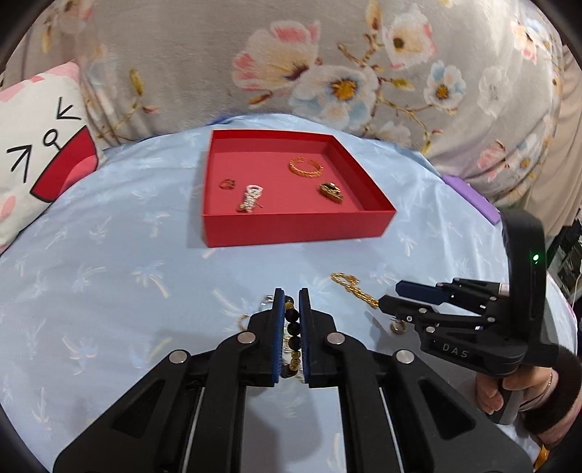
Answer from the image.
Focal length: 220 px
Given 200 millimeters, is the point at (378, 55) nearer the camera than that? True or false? False
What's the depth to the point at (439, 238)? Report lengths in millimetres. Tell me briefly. It's about 329 millimeters away.
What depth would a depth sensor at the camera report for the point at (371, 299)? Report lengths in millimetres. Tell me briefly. About 221 millimeters.
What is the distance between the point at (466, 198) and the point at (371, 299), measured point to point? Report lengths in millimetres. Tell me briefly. Roughly 605 millimeters in a straight line.
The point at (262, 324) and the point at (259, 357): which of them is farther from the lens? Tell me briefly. The point at (262, 324) is farther.
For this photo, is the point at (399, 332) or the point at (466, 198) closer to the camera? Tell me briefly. That's the point at (399, 332).
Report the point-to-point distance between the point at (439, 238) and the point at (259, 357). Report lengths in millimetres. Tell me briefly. About 377 millimeters, straight-line.
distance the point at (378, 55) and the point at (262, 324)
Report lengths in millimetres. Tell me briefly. That's roughly 574 millimeters.
